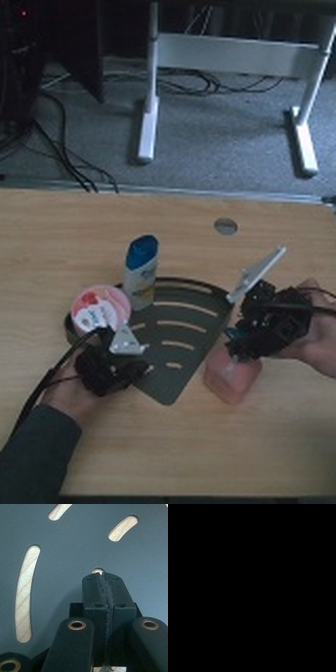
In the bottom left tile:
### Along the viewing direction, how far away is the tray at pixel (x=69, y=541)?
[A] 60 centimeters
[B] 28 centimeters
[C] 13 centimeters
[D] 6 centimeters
[C]

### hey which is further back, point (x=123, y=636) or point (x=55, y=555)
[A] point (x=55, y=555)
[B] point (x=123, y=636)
[A]

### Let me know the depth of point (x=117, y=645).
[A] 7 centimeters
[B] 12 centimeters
[A]

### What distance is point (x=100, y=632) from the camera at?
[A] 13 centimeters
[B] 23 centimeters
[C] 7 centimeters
[C]

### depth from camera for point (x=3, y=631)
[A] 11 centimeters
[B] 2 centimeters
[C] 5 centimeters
[A]

